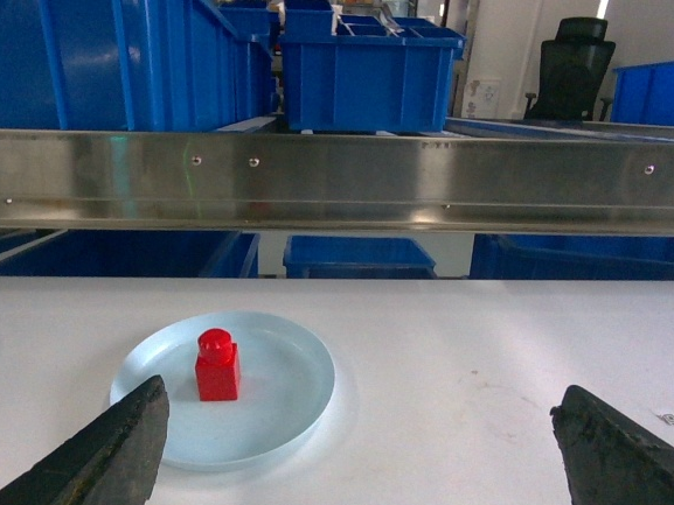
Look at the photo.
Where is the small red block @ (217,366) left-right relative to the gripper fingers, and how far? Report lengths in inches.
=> 4 inches to the left
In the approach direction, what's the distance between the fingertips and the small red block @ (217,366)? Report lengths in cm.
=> 21 centimeters
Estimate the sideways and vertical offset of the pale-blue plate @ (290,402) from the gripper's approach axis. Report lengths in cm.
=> 4 centimeters to the left; 20 centimeters down
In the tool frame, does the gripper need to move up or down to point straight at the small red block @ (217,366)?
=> down
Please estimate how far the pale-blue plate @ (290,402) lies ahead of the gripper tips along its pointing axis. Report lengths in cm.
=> 21 centimeters
